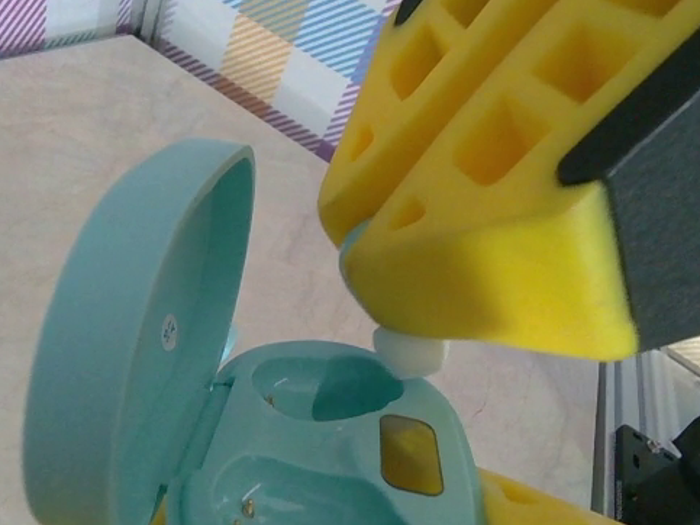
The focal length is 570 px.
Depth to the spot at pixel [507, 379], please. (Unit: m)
Its depth is about 0.556 meters.

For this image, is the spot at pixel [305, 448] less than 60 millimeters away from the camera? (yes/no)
no

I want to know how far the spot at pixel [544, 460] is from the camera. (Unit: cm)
Maybe 49.4 centimeters.

